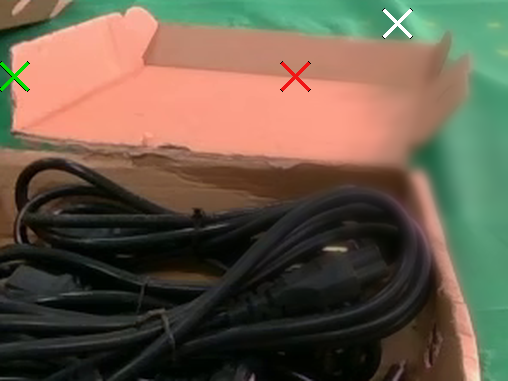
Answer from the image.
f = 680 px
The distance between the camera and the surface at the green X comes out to 0.40 metres.
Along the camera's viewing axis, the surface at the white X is 0.55 metres out.
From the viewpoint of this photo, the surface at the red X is 0.50 metres away.
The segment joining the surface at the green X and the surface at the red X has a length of 0.20 metres.
